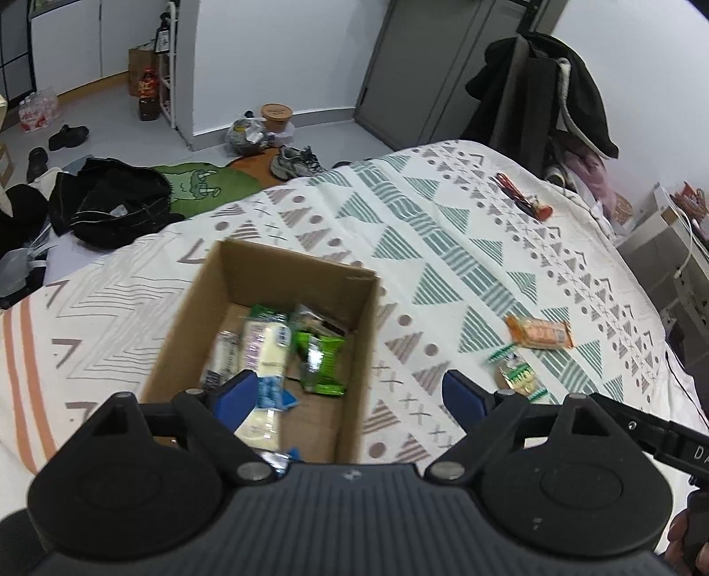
In this photo, does the pale cream wrapped snack bar near (265, 349) lie less than 100 millimetres from the point the shot was taken from? (Y/N)
Don't guess: give "null" if it isn't shown. N
Give a pixel on the bright green crinkled packet, and its distance along the optical axis in millimetres. Don't guess: give "null" if it isn't shown. (321, 363), 297 millimetres
Where in the image do you see the open brown cardboard box, and how far from the camera (in millimetres)? Don't guess: give "null" if it isn't shown. (212, 283), 284 millimetres
